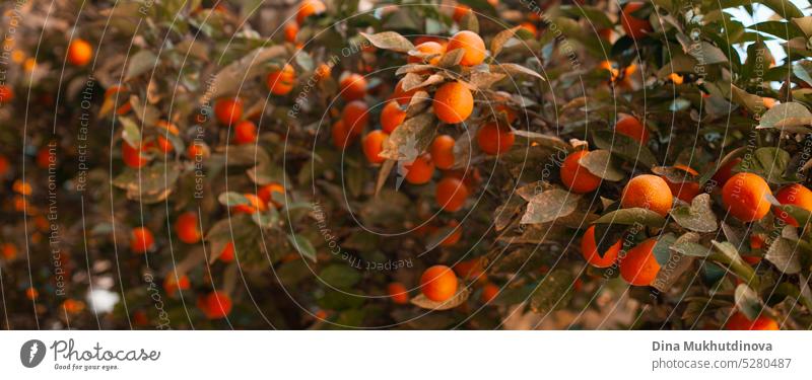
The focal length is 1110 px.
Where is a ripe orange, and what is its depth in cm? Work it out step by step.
Position in the image: (750, 324)
Endpoints: (726, 323), (777, 324)
Size in pixels = √((777 − 726)² + (324 − 323)²) = 51 px
Real size ≈ 6.9 cm
Depth = focal length × real size / size in pixels = 1110 × 6.9 / 51 = 150.2 cm
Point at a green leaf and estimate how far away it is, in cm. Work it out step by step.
Position in the image: (632, 217)
Endpoints: (596, 220), (665, 219)
Size in pixels = √((665 − 596)² + (220 − 219)²) = 69 px
Real size ≈ 8.4 cm
Depth = focal length × real size / size in pixels = 1110 × 8.4 / 69 = 135.1 cm
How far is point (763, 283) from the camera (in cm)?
138.4
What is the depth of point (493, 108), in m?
1.578
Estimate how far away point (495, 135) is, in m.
1.565
